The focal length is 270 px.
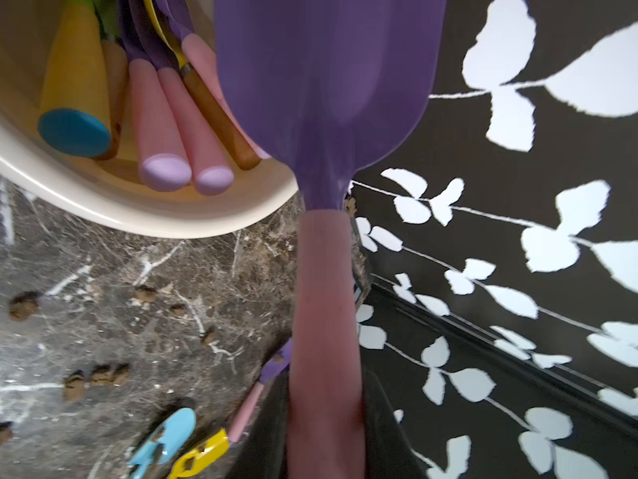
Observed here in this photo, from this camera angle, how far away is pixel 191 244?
13.85 inches

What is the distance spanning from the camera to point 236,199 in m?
0.173

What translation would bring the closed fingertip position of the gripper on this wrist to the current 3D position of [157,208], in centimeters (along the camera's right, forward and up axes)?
(-7.9, 3.4, 6.2)

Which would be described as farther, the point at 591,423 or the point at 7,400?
the point at 591,423

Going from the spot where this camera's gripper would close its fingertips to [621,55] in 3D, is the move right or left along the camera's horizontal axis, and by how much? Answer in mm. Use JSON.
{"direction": "right", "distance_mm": 268}

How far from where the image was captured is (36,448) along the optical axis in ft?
0.950

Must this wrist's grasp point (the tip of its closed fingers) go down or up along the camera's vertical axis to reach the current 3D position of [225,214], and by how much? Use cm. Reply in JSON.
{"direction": "up", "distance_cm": 6.2}

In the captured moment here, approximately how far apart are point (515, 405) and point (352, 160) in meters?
0.869

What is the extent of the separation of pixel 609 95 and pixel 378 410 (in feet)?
1.197

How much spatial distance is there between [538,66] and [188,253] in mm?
446

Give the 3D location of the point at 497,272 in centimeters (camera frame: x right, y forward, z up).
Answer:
(35.3, 53.2, -6.0)

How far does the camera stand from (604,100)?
261 mm

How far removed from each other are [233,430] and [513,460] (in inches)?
25.15

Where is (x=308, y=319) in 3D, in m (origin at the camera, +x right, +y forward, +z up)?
(-0.003, 0.079, -0.022)

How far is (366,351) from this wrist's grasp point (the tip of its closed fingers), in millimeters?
846

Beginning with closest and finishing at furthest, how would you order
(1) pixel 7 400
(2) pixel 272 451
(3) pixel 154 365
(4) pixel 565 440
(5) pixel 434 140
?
(2) pixel 272 451 → (1) pixel 7 400 → (3) pixel 154 365 → (5) pixel 434 140 → (4) pixel 565 440

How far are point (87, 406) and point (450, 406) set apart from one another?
2.558 ft

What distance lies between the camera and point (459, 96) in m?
0.340

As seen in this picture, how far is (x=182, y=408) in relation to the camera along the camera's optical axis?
1.352 ft

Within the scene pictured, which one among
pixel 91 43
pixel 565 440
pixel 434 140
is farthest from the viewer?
pixel 565 440

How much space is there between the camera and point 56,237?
0.807 ft

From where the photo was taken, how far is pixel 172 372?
1.291 ft

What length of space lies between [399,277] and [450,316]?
7.10 inches

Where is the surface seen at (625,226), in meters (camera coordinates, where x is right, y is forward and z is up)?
(0.380, 0.333, 0.015)

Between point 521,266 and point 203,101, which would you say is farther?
point 521,266

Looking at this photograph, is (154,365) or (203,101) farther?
(154,365)

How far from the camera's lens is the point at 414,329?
86.7 centimetres
